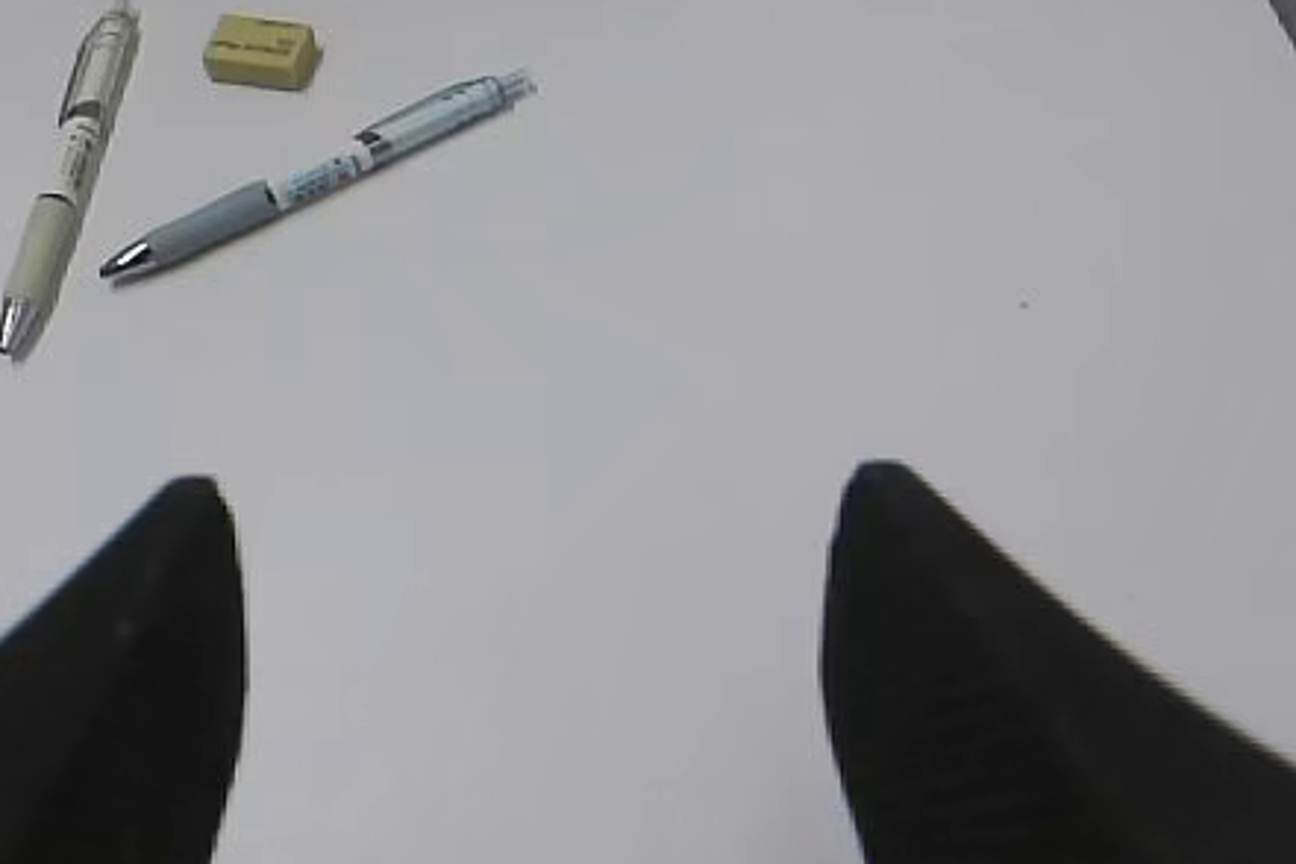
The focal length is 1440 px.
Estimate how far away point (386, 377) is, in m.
0.396
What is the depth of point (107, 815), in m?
0.088
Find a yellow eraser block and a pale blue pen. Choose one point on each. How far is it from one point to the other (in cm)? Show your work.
Yellow eraser block: at (248, 48), depth ≈ 46.3 cm
Pale blue pen: at (424, 121), depth ≈ 44.5 cm
Gap in the image plane ≈ 6.3 cm
Depth gap = 46.3 − 44.5 = 1.8 cm
Total distance = √(gap in the image plane² + depth gap²) = √(6.3² + 1.8²) = 6.6 cm
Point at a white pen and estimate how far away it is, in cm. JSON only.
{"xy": [92, 98], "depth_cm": 45.7}
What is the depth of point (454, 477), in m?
0.376
